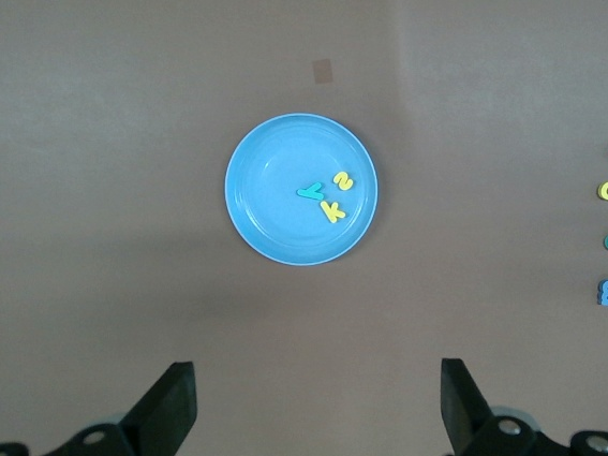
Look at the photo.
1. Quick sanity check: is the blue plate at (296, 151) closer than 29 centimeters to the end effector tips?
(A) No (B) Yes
A
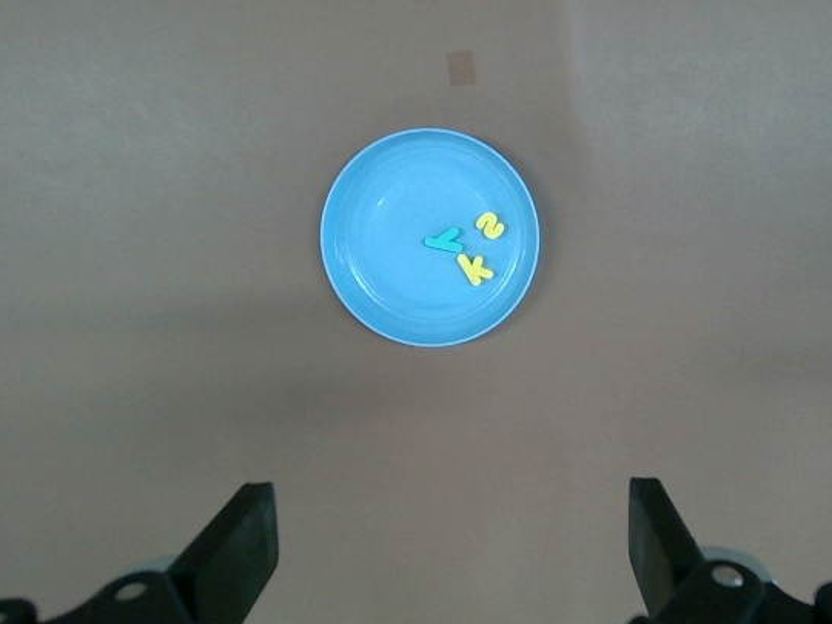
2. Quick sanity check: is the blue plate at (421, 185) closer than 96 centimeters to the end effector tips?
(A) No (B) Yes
B
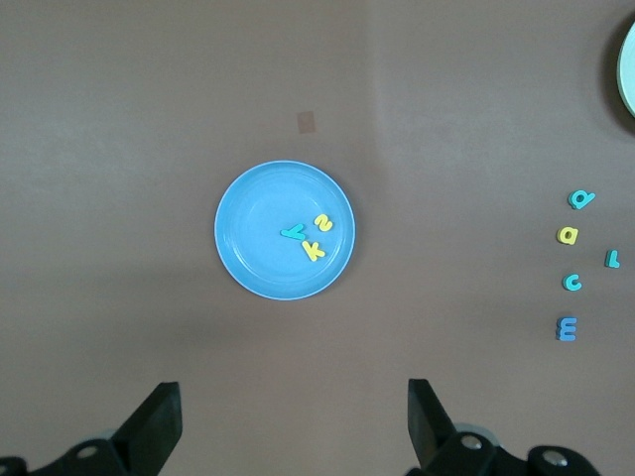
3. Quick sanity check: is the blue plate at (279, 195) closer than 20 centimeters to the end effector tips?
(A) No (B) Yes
A
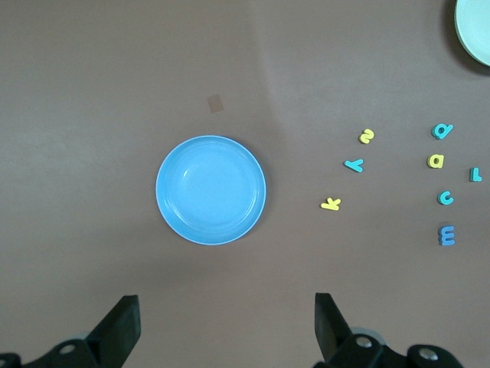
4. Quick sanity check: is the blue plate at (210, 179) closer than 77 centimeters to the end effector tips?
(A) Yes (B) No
A
